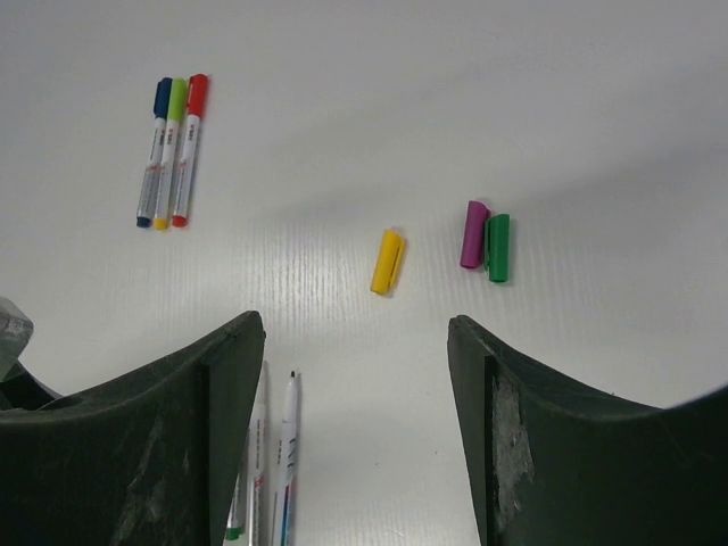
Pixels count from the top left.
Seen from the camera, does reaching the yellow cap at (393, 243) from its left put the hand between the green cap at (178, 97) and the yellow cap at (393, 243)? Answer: Yes
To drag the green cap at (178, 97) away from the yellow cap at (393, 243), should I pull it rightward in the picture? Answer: No
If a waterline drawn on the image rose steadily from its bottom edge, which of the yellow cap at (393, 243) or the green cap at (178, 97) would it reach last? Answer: The green cap
